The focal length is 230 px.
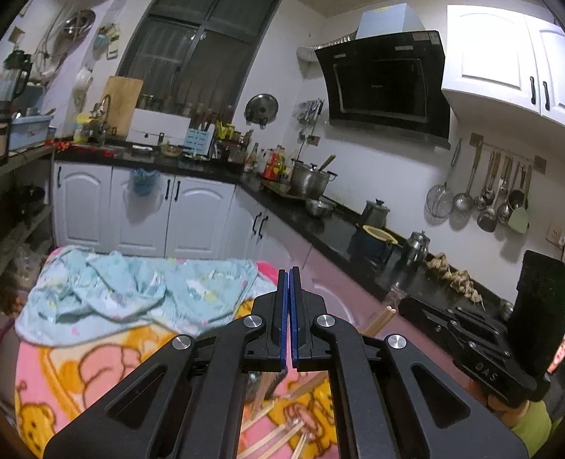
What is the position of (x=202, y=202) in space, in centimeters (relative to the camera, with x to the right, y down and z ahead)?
(-51.7, -17.7, 139.7)

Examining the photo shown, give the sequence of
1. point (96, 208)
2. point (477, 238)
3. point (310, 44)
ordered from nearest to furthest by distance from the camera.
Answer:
point (477, 238), point (96, 208), point (310, 44)

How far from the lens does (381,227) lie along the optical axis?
1123 millimetres

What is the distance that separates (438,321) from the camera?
0.130 m

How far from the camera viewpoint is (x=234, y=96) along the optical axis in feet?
5.710

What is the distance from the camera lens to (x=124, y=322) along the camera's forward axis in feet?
1.213

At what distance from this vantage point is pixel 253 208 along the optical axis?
126.2 cm

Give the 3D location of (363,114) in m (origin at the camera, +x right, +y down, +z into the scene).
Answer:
(0.497, -0.706, 1.193)

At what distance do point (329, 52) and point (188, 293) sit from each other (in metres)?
1.496

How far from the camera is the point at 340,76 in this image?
117.1 centimetres

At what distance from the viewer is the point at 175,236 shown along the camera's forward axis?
1.406 meters

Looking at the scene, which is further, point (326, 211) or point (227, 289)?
point (326, 211)

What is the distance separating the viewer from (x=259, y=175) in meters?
1.770

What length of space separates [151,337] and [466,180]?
1.297 m

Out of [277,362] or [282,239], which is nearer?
[277,362]

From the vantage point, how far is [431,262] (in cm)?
78.7

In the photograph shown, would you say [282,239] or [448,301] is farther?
[282,239]

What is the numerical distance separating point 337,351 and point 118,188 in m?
1.440

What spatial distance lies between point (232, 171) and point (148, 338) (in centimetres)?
143.5

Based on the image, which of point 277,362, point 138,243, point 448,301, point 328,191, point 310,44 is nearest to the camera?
point 277,362

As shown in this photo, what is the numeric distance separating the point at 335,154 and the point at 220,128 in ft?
3.129

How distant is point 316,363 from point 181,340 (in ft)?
0.153

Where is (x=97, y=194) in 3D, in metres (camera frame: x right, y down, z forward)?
(-1.110, -0.201, 1.002)
